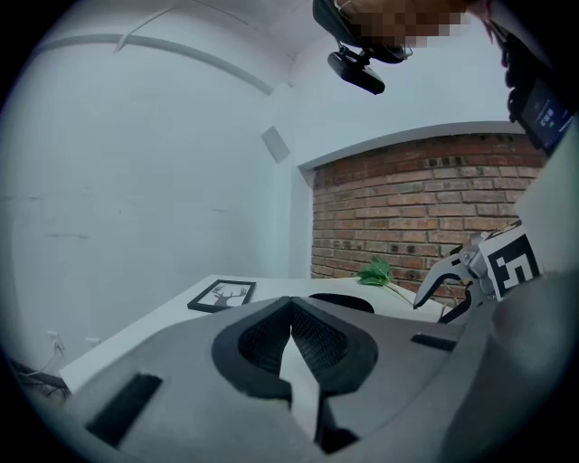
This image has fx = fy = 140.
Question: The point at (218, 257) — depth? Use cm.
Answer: That's 65 cm.

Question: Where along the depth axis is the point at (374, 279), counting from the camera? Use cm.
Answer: Roughly 47 cm.

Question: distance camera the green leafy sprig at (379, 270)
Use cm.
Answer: 46 cm from the camera.

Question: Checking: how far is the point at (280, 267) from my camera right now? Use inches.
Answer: Looks like 33 in.

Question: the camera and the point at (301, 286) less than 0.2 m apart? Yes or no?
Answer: No

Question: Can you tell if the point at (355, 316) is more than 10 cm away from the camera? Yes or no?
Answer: No

